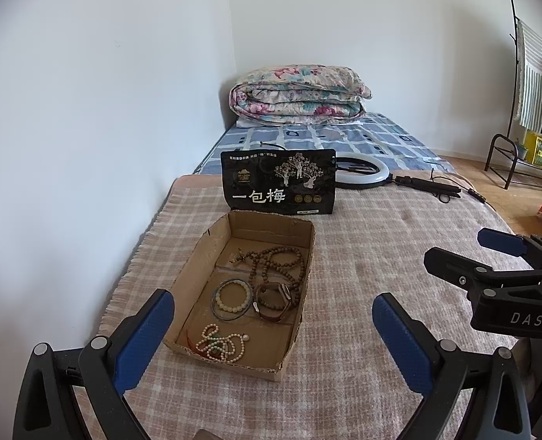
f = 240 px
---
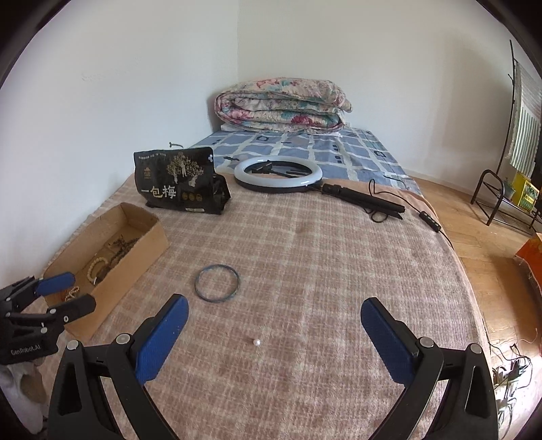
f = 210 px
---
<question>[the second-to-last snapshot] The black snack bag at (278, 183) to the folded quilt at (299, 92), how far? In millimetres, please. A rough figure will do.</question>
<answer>About 839 mm.</answer>
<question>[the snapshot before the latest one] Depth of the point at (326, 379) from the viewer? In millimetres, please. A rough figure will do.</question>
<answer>About 245 mm.</answer>
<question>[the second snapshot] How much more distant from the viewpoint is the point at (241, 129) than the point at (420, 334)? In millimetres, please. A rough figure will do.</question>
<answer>About 849 mm.</answer>
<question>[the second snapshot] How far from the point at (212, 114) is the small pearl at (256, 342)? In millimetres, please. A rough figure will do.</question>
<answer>About 1228 mm.</answer>
